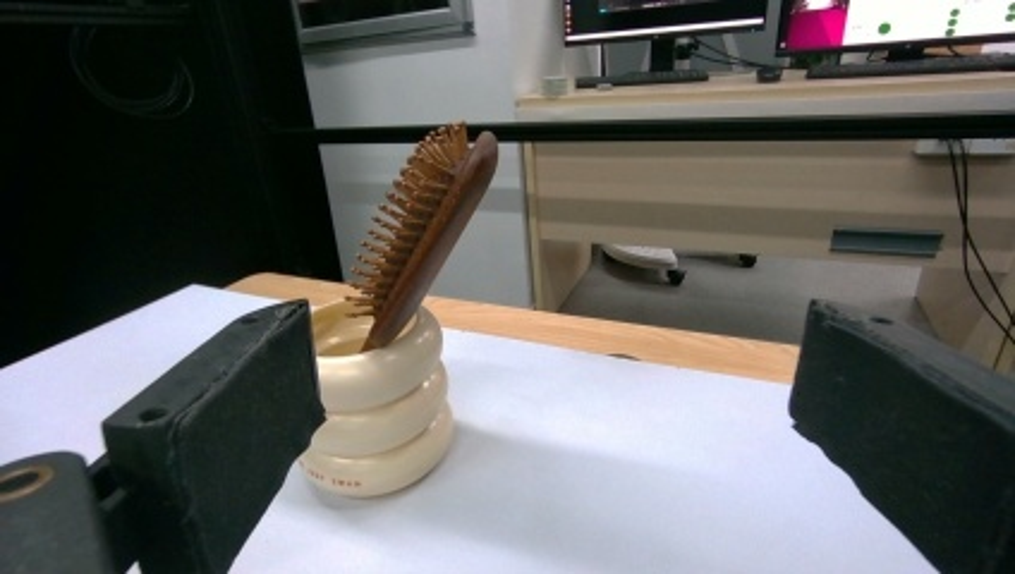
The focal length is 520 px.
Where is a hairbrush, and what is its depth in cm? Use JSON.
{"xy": [439, 187], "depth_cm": 24.8}
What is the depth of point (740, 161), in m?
1.294
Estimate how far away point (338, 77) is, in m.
1.613
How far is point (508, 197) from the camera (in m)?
1.562
